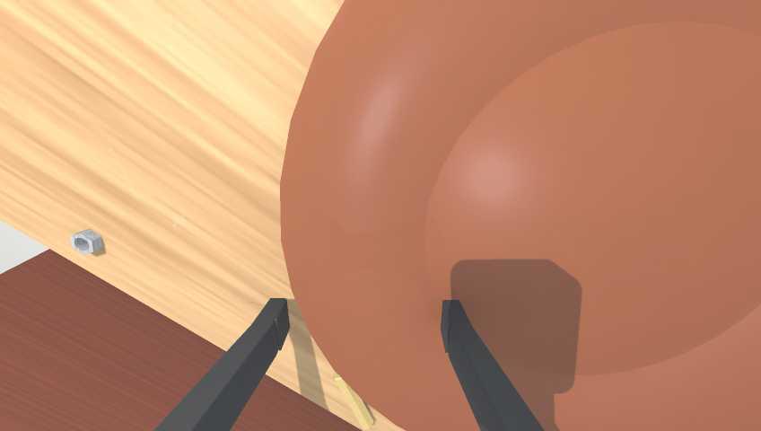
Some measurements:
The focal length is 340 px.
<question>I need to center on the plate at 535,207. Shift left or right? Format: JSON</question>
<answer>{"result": "right"}</answer>
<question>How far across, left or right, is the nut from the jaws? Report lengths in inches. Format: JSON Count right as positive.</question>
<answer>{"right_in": -5.1}</answer>
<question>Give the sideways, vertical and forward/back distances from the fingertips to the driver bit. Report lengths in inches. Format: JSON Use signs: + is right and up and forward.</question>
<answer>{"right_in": -0.3, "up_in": -2.4, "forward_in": 0.1}</answer>
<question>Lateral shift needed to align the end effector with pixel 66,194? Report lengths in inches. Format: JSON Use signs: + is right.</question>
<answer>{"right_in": -5.1}</answer>
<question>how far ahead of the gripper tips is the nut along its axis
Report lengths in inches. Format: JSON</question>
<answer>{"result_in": 0.4}</answer>
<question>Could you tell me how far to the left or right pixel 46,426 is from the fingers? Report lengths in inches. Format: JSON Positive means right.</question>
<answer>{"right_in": -13.8}</answer>
